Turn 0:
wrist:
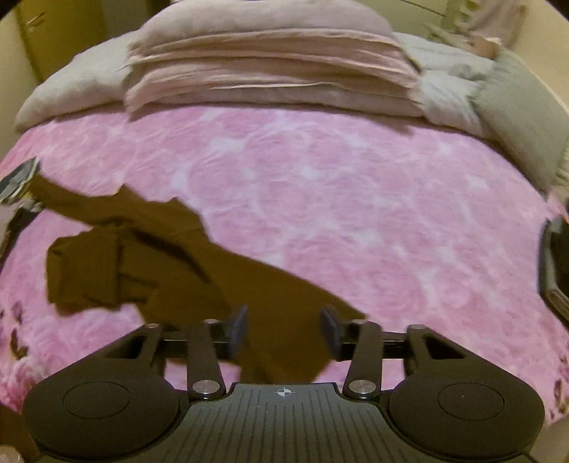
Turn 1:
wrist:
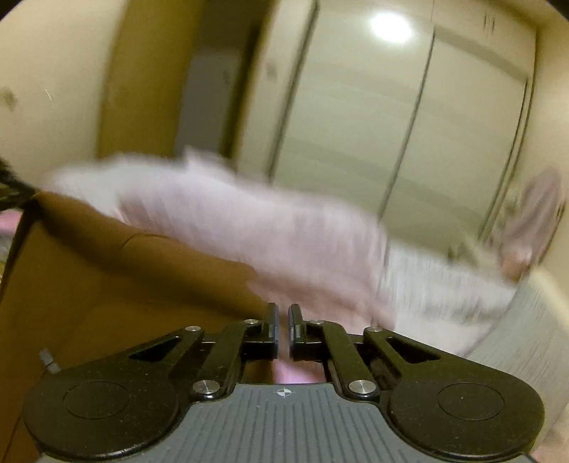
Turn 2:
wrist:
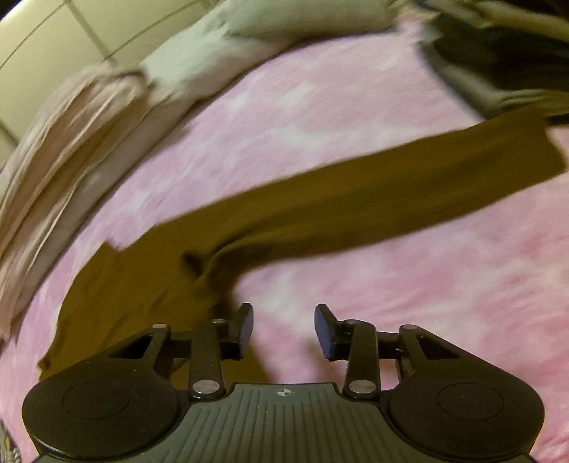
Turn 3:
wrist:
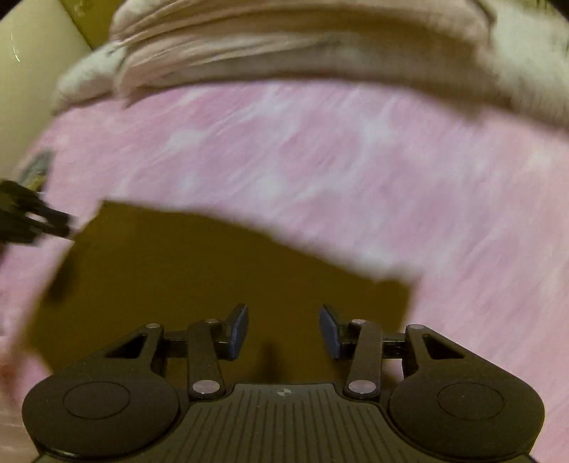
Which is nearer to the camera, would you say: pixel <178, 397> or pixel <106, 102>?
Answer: Pixel <178, 397>
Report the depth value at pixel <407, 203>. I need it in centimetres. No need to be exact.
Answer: Approx. 27 cm
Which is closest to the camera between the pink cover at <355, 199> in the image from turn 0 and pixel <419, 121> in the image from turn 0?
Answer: The pink cover at <355, 199> in the image from turn 0
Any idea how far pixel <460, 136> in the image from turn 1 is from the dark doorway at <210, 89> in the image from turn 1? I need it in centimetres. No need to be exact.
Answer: Approx. 249 cm
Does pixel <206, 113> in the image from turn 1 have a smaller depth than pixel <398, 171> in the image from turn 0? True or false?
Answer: False
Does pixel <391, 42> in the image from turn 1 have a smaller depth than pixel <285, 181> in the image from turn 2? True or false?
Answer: False
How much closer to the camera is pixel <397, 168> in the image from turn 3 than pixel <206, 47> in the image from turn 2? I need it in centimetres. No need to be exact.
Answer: 18 cm
